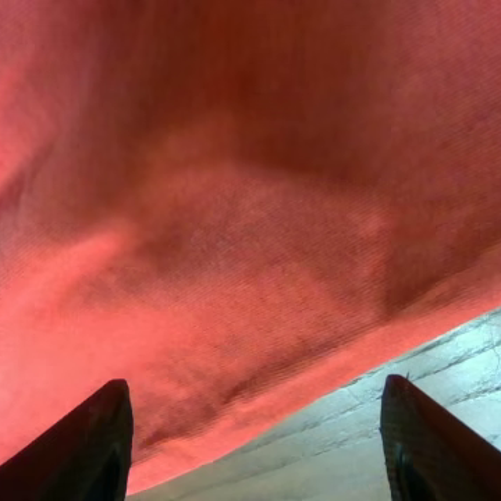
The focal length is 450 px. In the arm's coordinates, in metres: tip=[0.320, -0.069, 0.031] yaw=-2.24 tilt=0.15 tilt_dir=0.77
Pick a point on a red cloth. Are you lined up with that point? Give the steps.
Red cloth: at (188, 196)
Spot straight below the gripper: (272, 321)
Gap right in the picture ≈ -0.024 m
Gap up in the picture ≈ 0.034 m
Picture right, in the arm's axes = (cos(yaw), sin(yaw)) = (cos(-2.24), sin(-2.24)) = (-0.620, -0.784)
Picture up, in the arm's axes = (-sin(yaw), cos(yaw)) = (0.784, -0.620)
Move = gap right * picture right + gap up * picture up = -0.024 * (-0.620, -0.784) + 0.034 * (0.784, -0.620) = (0.042, -0.002) m
New position = tip + move = (0.320, -0.069) + (0.042, -0.002) = (0.362, -0.071) m
Distance to move = sqrt(0.042^2 + (-0.002)^2) = 0.042 m
Lined up (within 0.02 m)? 0.042 >= 0.02, so no
